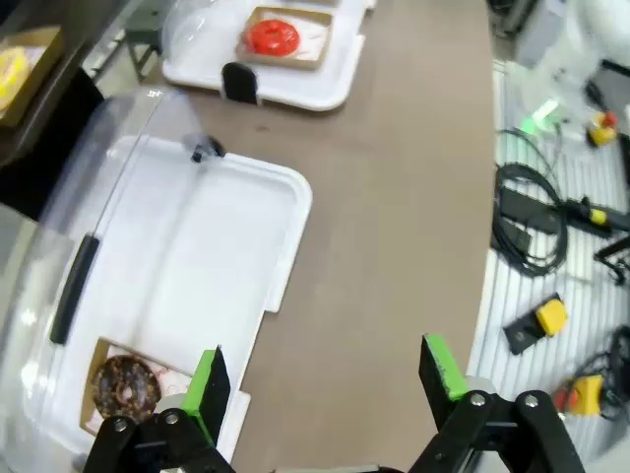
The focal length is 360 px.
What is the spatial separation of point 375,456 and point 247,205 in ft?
1.163

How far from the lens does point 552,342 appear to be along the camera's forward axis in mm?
565

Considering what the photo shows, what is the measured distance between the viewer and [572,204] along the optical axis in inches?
24.83

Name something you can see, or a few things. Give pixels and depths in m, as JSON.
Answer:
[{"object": "chocolate donut", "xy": [124, 387], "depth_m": 0.349}]

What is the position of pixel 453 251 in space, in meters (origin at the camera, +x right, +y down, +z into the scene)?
(0.187, 0.014, 0.456)

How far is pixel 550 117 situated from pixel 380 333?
25.78 inches

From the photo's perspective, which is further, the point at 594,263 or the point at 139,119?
the point at 594,263

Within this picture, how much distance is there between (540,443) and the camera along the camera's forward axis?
0.226 feet

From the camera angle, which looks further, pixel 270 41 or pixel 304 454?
pixel 270 41

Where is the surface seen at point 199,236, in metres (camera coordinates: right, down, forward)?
(-0.147, -0.007, 0.440)

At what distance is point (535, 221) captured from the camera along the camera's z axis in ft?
2.044

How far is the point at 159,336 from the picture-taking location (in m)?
0.399

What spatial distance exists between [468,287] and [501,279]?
216 millimetres

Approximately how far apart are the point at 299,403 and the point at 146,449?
1.097ft

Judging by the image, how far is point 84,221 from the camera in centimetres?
25.0

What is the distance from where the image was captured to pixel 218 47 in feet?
1.756

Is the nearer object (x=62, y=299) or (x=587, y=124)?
(x=62, y=299)

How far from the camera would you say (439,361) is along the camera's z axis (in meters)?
0.115
